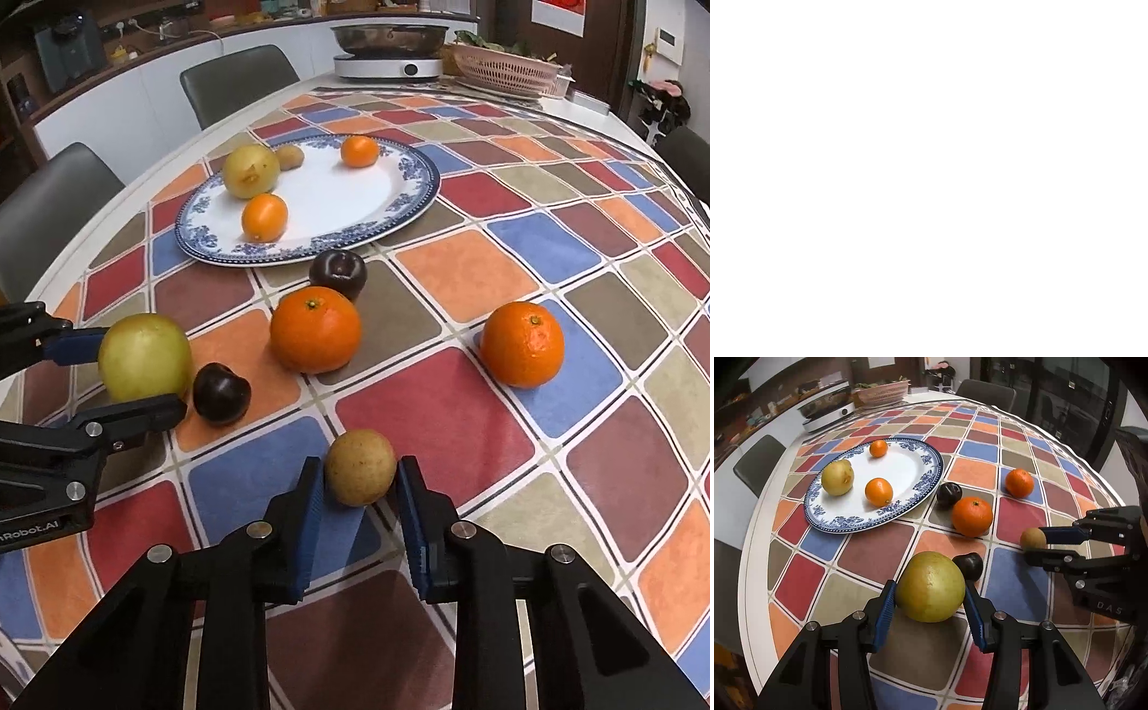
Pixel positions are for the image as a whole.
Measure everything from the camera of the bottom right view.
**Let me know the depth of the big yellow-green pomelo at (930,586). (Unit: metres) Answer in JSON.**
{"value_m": 0.090}

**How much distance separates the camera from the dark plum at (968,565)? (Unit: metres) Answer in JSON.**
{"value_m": 0.128}

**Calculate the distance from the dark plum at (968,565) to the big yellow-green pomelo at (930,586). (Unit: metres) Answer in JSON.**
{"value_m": 0.049}

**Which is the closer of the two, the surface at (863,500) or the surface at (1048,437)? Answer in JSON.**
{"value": "surface at (863,500)"}

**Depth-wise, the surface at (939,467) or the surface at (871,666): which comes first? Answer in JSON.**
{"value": "surface at (871,666)"}

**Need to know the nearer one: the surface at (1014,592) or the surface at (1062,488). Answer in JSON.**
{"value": "surface at (1014,592)"}

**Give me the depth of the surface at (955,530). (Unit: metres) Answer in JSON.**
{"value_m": 0.171}

